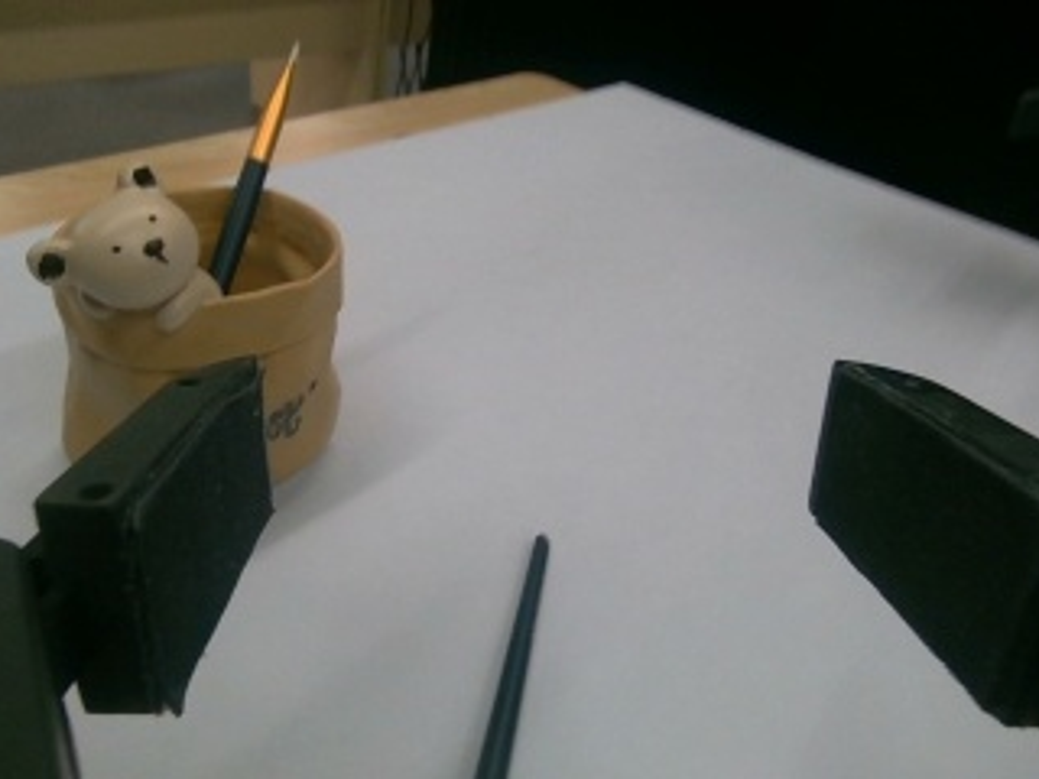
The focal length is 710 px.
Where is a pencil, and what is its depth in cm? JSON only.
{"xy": [248, 186], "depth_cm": 21.9}
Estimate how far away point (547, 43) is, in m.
1.38
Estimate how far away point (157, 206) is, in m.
0.16
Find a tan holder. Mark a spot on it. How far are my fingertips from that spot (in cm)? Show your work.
Where the fingertips would meet: pixel (532, 401), depth ≈ 11.2 cm
Tan holder: pixel (271, 319), depth ≈ 18.6 cm
Ahead = object depth - fingertip depth = 18.6 - 11.2 = 7.4 cm
Right of the fingertips ≈ -6.2 cm
Down from the fingertips ≈ -2.0 cm
Total distance = √(ahead² + right² + down²) = √(7.4² + (-6.2)² + (-2.0)²) = 9.9 cm
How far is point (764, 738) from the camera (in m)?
0.19
